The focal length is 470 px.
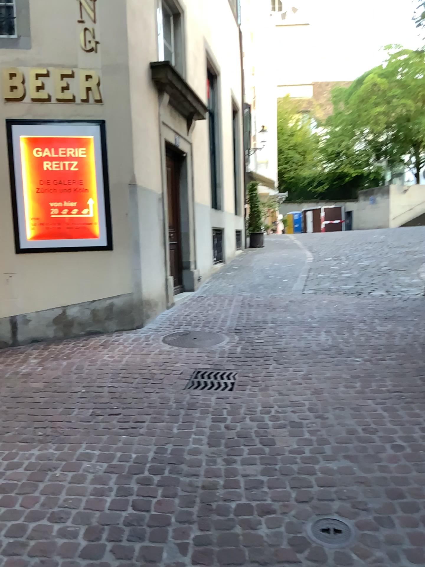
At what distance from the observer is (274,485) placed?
90.7 inches

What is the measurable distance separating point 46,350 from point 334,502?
3658 millimetres

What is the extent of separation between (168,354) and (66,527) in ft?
8.84

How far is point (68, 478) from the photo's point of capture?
2.37 meters

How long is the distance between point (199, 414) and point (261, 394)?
1.84ft

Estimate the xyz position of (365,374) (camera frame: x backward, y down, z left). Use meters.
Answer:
(-3.75, 0.77, -1.22)

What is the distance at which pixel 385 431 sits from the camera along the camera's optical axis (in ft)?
9.12

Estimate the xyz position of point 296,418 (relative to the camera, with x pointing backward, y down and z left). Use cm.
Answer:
(-305, 91, -55)

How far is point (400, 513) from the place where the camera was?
2.04 metres

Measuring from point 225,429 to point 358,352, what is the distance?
73.9 inches

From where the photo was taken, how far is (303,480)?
233 centimetres

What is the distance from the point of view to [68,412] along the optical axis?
10.6 ft

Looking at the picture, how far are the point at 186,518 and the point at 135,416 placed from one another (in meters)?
1.16

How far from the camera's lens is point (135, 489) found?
2293mm

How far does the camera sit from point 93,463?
8.32ft

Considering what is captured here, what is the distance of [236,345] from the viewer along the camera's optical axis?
4.84 meters

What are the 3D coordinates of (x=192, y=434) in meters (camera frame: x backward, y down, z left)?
(-2.89, 0.96, 0.12)
